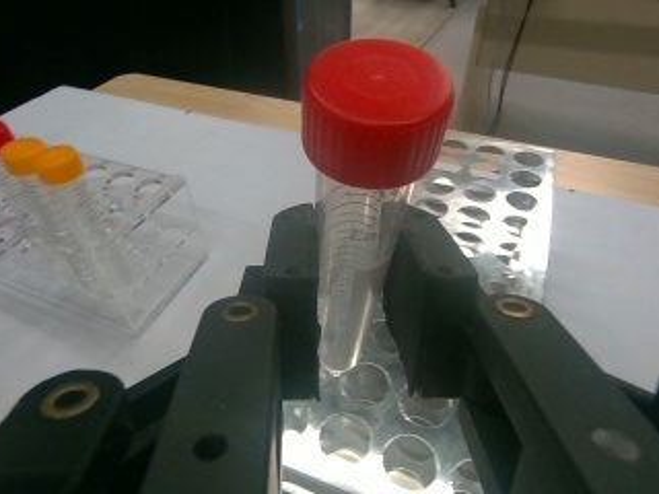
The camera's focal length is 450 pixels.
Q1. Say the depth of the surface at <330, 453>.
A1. ~15.6 cm

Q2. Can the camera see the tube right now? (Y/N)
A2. Y

